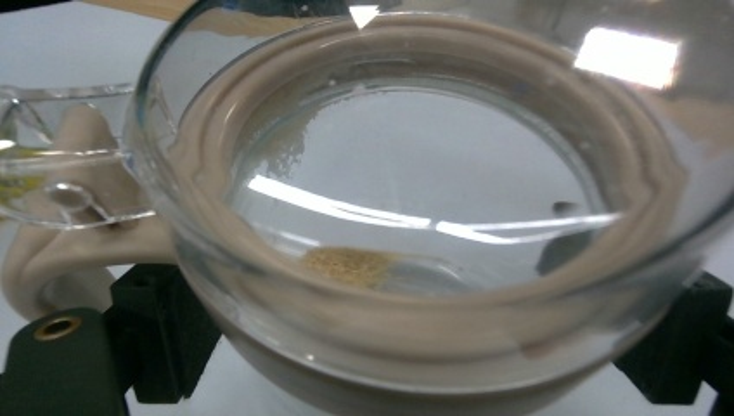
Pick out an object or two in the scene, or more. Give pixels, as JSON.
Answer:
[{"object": "jar", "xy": [416, 174]}]

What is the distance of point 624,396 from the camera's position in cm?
12.8

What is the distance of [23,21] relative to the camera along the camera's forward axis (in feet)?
1.26

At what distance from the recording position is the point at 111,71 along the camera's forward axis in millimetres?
308

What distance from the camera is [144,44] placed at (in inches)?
13.44

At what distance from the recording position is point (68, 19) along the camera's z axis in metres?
0.39

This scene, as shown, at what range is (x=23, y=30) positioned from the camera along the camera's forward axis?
369 mm

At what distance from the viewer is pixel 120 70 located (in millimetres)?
311

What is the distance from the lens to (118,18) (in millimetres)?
382
